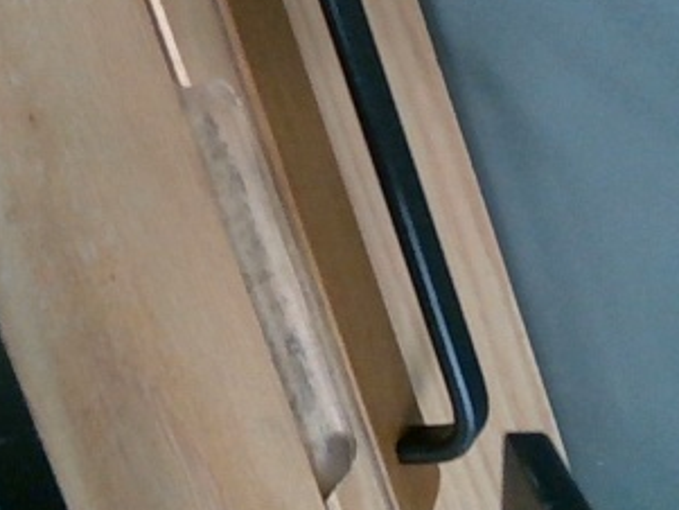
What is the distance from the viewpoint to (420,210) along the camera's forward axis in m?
0.260

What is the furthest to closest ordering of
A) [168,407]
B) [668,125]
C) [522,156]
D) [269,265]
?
[522,156], [668,125], [269,265], [168,407]

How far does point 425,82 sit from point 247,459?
0.578ft

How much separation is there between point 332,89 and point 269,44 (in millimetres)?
34

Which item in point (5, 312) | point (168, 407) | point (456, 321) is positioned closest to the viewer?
point (5, 312)

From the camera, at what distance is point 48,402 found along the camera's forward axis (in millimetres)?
178

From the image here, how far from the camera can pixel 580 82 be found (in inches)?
13.64

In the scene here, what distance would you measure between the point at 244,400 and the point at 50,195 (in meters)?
0.076

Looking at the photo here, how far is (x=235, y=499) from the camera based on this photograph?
21.9 centimetres

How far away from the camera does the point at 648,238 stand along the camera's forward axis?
0.357 meters

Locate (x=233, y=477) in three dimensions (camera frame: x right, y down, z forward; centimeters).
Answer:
(-2.6, 5.4, 22.0)

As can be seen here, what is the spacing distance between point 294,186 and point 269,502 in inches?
3.32

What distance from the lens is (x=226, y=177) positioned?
0.232 meters

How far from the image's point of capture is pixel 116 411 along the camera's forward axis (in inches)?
7.57

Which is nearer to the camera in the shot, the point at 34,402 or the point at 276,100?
the point at 34,402

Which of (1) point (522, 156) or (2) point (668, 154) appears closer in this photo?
(2) point (668, 154)

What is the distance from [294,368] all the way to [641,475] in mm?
220

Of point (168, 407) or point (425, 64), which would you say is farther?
point (425, 64)

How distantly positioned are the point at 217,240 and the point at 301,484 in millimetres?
70

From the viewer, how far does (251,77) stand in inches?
9.41

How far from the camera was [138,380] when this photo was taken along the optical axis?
0.651ft

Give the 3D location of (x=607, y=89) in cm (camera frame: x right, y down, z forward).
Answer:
(10.5, -6.6, 34.2)

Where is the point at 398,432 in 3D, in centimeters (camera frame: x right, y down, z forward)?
(1.7, 5.4, 27.7)
